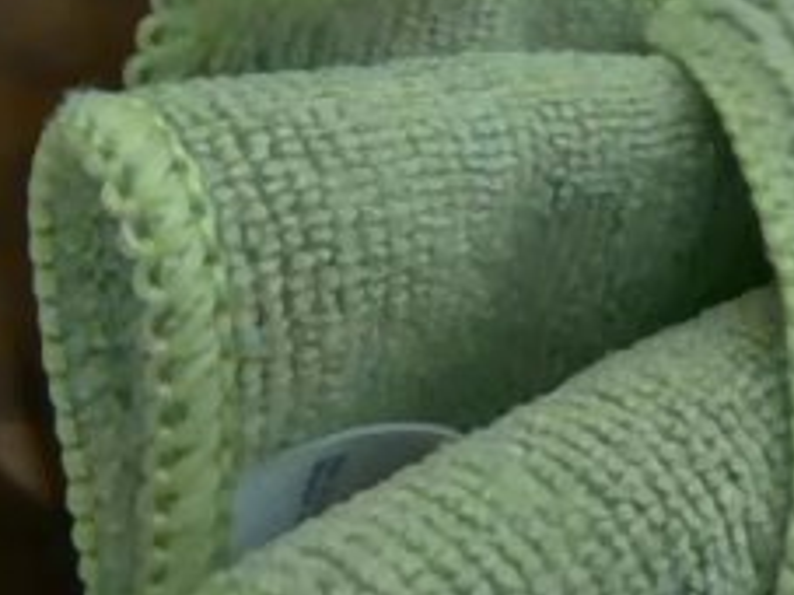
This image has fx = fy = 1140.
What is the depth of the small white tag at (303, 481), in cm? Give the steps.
Real size ≈ 1.3 cm
Opposite edges: (235, 519), (410, 423)
Size in the image = √((410 - 235)² + (519 - 423)²) = 200 px
Depth = focal length × real size / size in the image = 1140 × 1.3 / 200 = 7.4 cm
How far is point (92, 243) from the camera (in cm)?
7.1
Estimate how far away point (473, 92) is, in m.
0.079
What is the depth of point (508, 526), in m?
0.070
